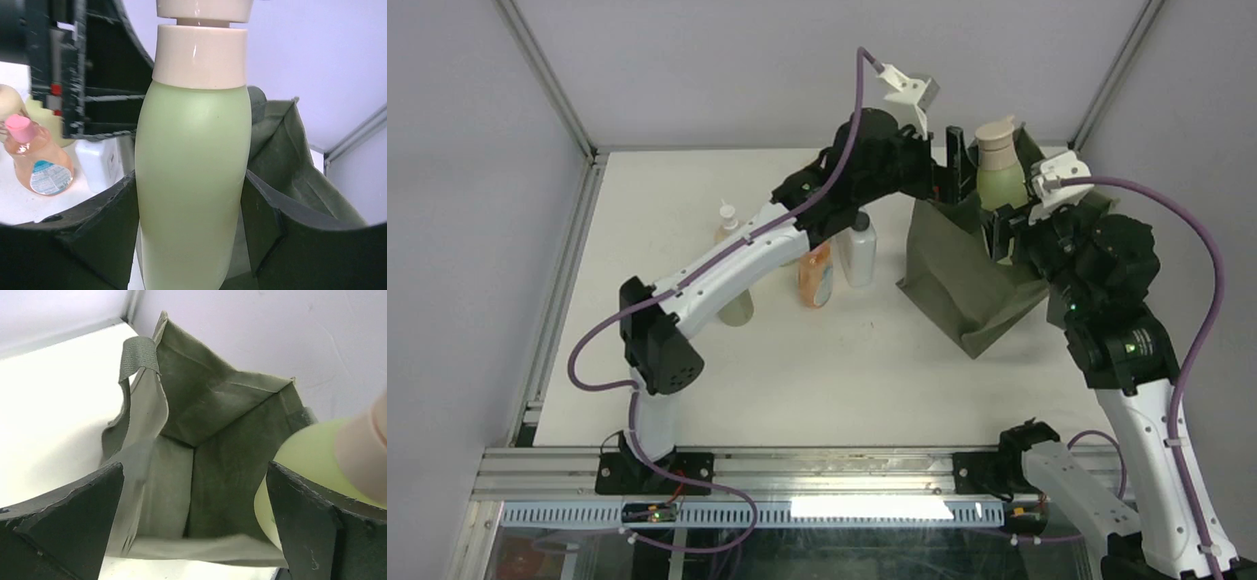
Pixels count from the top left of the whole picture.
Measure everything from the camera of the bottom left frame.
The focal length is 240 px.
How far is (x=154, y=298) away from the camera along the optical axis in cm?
61.1

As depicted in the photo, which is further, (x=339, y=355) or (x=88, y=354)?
(x=88, y=354)

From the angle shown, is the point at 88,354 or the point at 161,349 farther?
the point at 88,354

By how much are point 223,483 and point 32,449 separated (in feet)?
1.12

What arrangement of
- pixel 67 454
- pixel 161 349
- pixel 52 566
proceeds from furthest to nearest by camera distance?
1. pixel 67 454
2. pixel 161 349
3. pixel 52 566

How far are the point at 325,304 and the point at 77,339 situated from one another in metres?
0.52

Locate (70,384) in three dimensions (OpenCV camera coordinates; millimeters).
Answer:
(-259, -106, 511)

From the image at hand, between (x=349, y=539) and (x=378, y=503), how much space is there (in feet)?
0.31

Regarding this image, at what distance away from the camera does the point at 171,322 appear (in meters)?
0.27

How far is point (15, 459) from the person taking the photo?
0.41m

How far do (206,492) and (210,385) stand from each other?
22.7cm

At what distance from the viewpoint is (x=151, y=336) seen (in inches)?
26.87

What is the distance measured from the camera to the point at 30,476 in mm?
406

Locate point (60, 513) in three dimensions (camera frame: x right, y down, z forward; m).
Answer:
(-0.045, 0.027, 0.081)

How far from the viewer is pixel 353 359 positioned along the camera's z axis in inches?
16.38

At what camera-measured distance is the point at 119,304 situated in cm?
63.2

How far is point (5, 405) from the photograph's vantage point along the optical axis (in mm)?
438
